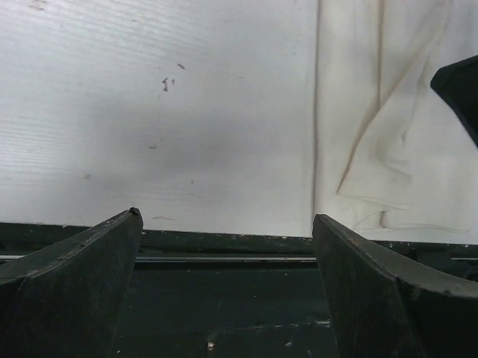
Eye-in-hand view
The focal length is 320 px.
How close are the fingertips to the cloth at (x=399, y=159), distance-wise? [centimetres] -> 23.4 cm
